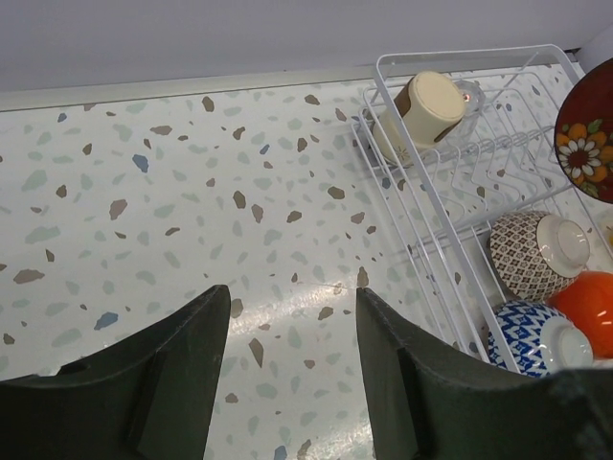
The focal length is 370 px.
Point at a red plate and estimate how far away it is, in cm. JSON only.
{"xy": [584, 125], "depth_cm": 42.8}
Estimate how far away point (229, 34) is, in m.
0.394
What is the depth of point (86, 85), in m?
0.383
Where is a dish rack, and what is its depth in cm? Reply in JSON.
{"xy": [471, 198], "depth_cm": 50.3}
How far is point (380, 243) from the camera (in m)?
0.432
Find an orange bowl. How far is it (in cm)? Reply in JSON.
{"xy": [586, 301], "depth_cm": 43.3}
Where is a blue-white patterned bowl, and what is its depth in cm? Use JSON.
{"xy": [546, 344], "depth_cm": 37.3}
